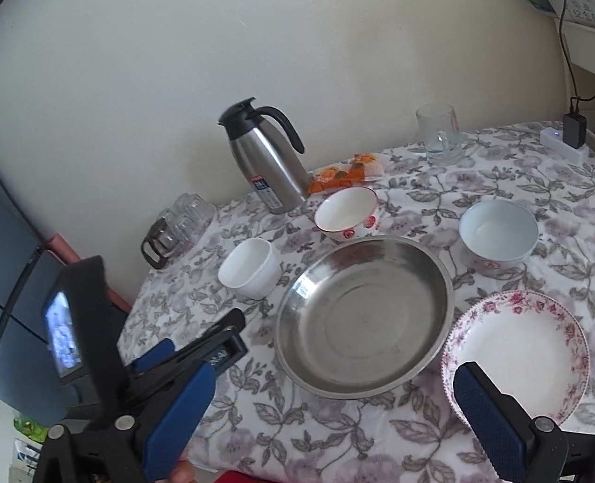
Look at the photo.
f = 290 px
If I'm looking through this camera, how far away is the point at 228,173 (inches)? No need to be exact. 33 in.
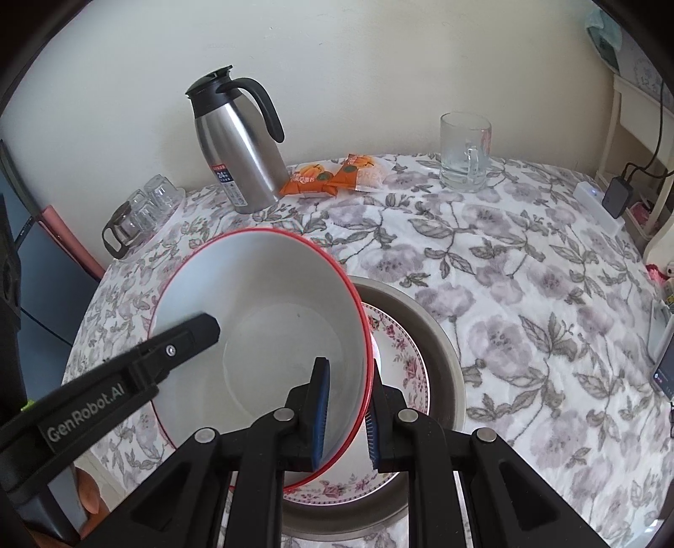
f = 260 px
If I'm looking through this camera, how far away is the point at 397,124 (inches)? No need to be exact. 17 in.
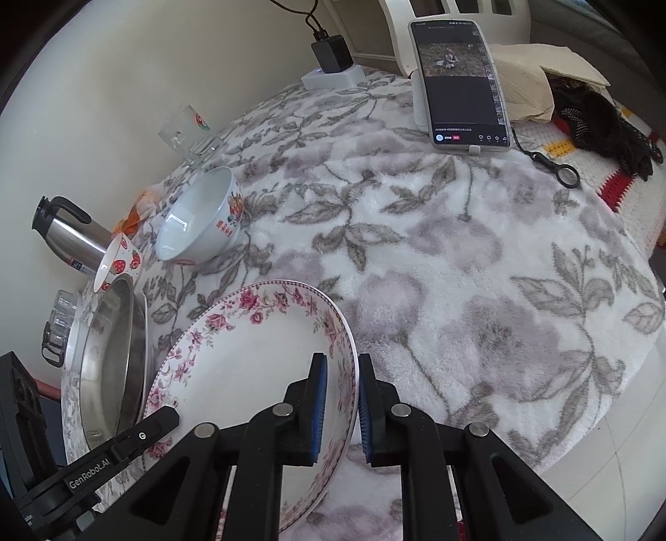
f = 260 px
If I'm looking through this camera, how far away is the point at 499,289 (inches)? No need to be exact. 5 in.
